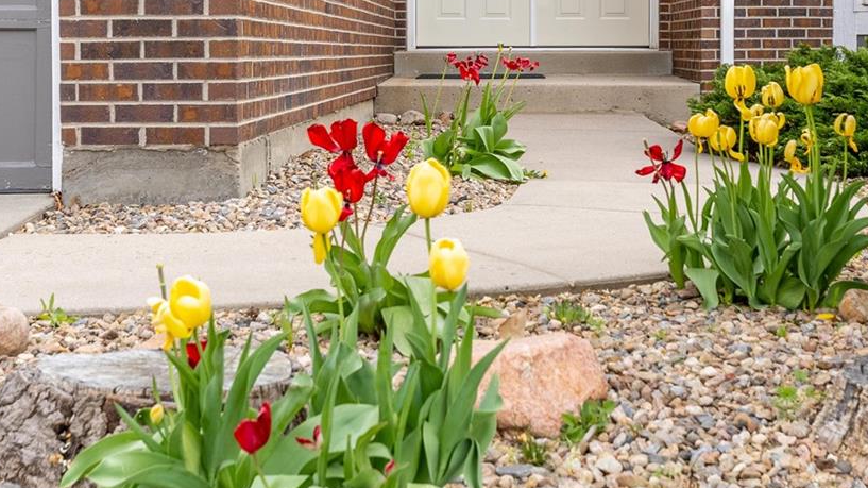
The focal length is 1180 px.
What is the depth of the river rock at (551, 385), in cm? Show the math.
Endpoints: (479, 386), (608, 386)
Physical size ≈ 26.8 cm
Size in pixels = 608 - 479 = 129 px
Distance from the camera = focal length · physical size / size in pixels = 1180 · 26.8 / 129 = 245.1 cm
